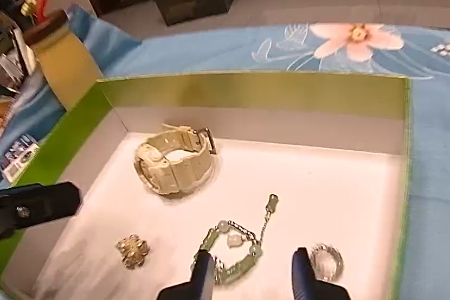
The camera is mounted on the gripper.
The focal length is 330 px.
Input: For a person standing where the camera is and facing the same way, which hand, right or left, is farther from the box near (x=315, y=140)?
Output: Left
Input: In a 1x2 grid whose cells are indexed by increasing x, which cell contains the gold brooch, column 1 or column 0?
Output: Column 0
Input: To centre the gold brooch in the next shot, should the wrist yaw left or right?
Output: Left
